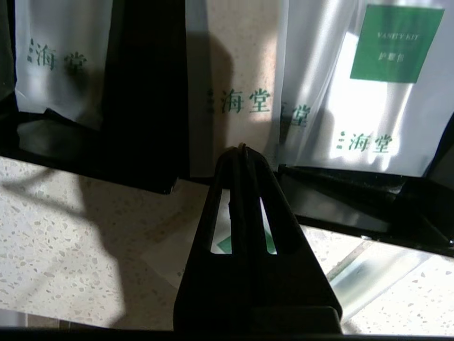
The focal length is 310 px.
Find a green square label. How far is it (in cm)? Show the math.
Location: (394, 45)
Opposite edges: (359, 39), (429, 46)
Span in pixels = √((429 - 359)² + (46 - 39)²) = 70 px
Actual span ≈ 3.0 cm
Depth = focal length · actual span / span in pixels = 310 · 3.0 / 70 = 13.3 cm
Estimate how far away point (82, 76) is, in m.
0.13
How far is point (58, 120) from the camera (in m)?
0.14
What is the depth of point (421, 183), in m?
0.15
